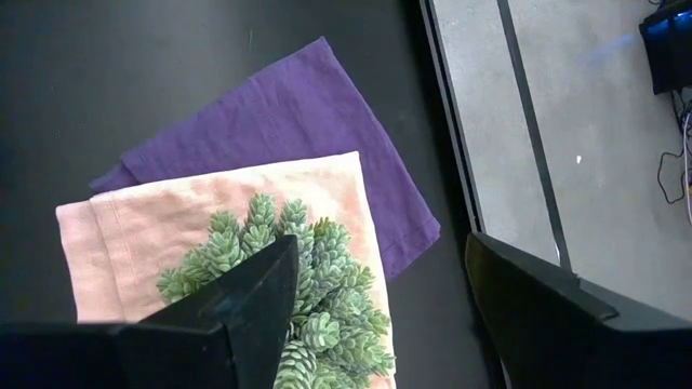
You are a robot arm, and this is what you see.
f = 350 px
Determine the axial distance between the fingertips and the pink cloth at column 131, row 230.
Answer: Estimated 142 mm.
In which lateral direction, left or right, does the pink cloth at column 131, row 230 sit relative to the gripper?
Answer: The answer is left.
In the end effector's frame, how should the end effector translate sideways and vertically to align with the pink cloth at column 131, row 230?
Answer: It's 172 mm to the left and 63 mm down.
